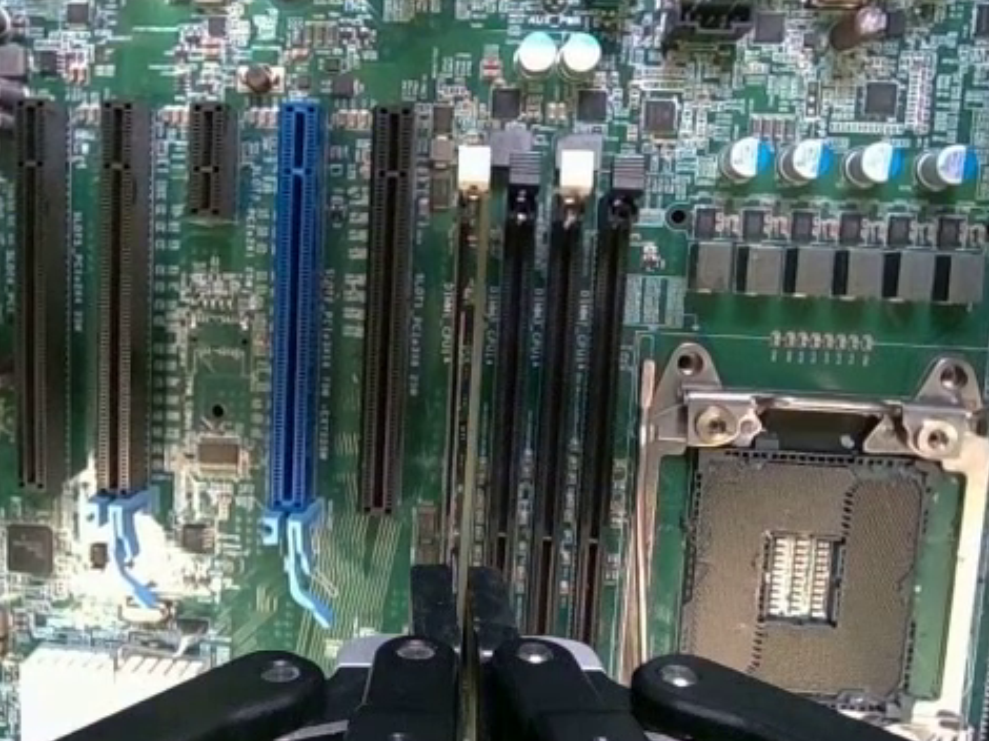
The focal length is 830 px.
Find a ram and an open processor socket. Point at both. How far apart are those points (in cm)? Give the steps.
Ram: pixel (466, 390), depth ≈ 18.7 cm
Open processor socket: pixel (813, 561), depth ≈ 18.4 cm
Offset across the image ≈ 8.6 cm
Depth offset = 18.7 − 18.4 = 0.3 cm
Total distance = √(offset across the image² + depth offset²) = √(8.6² + 0.3²) = 8.6 cm
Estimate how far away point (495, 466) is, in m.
0.186
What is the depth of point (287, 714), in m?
0.097
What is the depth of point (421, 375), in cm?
18.9
